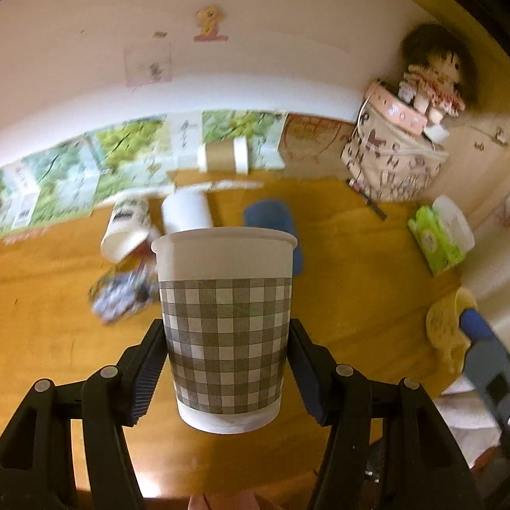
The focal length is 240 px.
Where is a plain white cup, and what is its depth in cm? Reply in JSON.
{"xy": [187, 214], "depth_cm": 30.6}
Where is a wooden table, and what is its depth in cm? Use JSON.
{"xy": [28, 334], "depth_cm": 26.6}
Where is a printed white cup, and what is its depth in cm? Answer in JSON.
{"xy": [126, 230], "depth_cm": 27.4}
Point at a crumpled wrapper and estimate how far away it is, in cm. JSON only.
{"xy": [122, 290], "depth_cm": 24.5}
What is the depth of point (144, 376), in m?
0.08
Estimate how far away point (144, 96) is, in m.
0.30
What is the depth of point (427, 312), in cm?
31.2
